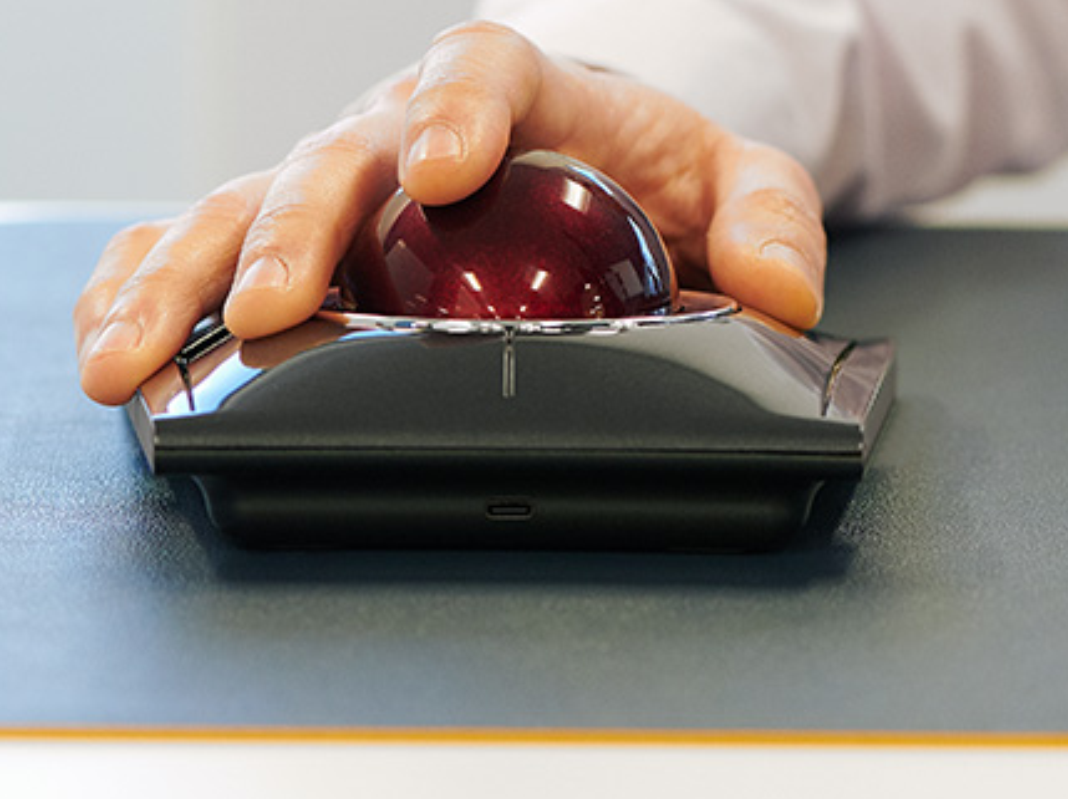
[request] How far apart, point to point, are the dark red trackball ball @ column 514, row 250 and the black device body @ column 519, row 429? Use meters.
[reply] 0.050 m.
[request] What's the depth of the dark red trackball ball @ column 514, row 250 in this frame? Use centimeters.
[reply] 49.6 cm.
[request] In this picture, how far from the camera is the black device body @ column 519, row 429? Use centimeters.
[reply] 45.5 cm.
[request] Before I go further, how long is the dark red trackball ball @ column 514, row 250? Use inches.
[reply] 2.2 in.
